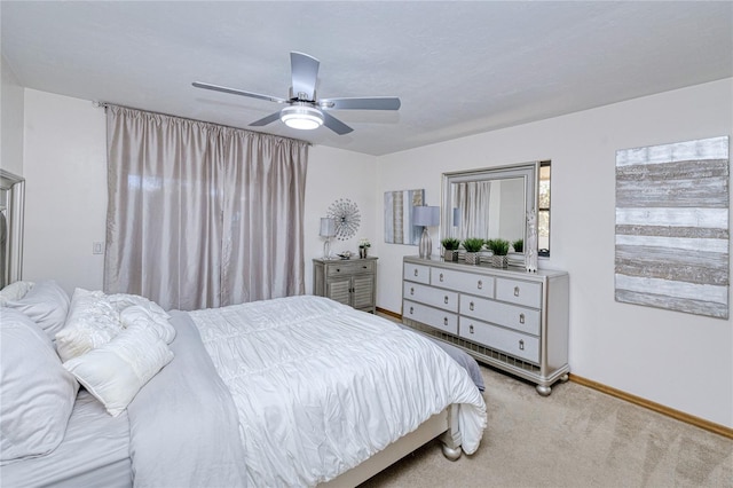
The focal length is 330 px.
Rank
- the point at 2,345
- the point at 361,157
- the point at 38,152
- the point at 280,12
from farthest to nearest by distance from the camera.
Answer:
1. the point at 361,157
2. the point at 38,152
3. the point at 280,12
4. the point at 2,345

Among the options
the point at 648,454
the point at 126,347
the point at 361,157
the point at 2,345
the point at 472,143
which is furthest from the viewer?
the point at 361,157

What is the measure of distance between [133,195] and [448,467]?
12.0 ft

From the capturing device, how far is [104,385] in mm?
1269

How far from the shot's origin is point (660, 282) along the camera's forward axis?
2.62 meters

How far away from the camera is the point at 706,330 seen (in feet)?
8.02

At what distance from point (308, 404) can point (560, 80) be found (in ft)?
9.09

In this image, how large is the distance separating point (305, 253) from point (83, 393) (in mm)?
3230

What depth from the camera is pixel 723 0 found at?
62.0 inches

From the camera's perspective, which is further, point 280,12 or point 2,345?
point 280,12

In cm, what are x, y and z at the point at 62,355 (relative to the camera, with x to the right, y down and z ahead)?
(-130, 48, 139)

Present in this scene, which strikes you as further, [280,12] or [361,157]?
[361,157]

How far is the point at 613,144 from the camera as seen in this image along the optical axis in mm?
2875

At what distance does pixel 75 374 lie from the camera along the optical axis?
1.25 m

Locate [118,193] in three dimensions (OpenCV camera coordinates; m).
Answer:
(-2.44, -0.50, 3.21)

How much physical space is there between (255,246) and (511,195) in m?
3.03

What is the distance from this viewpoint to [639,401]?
2729 mm

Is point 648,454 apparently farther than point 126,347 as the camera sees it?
Yes

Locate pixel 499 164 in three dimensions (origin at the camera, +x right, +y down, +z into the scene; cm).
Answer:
(150, -90, 367)

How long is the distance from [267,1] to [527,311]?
3.01 metres

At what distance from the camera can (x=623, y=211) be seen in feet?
9.21

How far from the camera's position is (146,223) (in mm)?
3330

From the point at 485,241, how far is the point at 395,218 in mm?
1560
